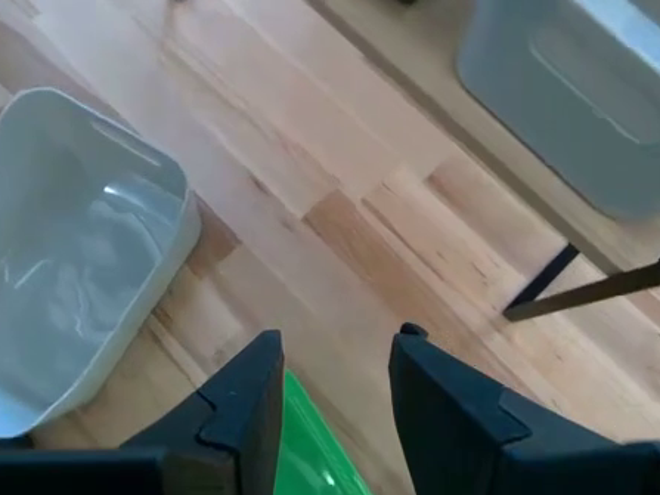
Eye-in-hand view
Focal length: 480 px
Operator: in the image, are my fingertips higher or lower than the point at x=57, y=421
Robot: higher
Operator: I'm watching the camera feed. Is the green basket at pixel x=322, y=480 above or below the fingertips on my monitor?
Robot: below
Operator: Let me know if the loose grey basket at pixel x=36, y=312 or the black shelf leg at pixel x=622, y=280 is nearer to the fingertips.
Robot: black shelf leg
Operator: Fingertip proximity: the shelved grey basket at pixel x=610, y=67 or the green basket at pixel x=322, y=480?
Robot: shelved grey basket
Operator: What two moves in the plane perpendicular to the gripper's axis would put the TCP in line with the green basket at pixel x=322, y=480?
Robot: 0.3 inches right, 7.9 inches down
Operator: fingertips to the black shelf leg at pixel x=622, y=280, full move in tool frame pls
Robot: 5.5 inches right, 1.0 inches down, 4.2 inches forward
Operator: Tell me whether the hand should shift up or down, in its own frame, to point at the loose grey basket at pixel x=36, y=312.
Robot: down
